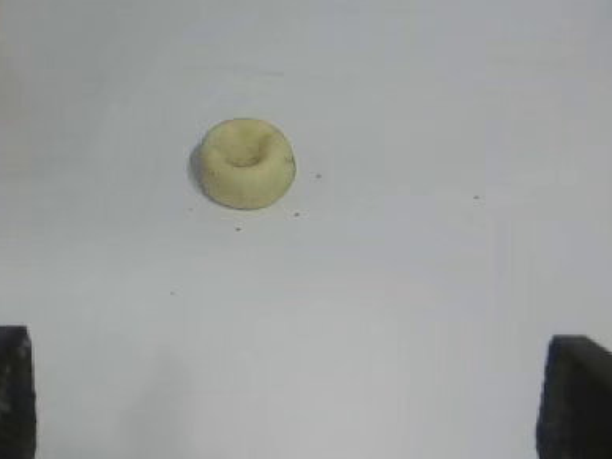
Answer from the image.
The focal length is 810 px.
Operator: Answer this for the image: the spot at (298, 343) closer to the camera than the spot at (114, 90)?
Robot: yes
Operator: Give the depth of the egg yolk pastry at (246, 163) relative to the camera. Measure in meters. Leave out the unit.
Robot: 0.488
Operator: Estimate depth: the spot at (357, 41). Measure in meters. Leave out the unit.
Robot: 0.610
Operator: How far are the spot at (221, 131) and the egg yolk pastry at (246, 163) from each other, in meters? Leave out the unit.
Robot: 0.026
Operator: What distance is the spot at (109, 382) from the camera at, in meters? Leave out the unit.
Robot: 0.406
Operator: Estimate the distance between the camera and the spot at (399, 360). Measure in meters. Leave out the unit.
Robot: 0.422
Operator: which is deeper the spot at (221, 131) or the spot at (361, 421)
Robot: spot at (221, 131)
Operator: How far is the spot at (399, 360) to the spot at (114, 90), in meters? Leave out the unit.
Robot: 0.279
